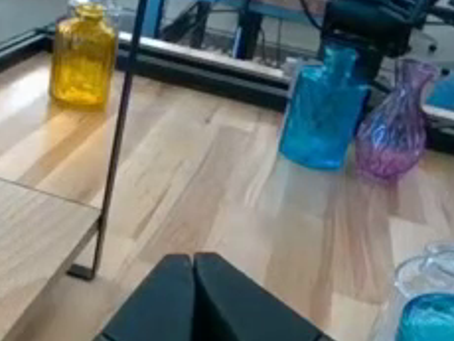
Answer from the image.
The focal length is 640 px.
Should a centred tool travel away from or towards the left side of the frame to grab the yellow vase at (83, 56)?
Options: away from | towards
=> towards
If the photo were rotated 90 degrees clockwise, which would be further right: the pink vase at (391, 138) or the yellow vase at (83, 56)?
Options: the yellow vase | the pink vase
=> the yellow vase
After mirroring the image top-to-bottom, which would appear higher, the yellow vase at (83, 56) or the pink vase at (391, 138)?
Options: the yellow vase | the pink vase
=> the pink vase
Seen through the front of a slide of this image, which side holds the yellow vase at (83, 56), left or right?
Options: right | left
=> left
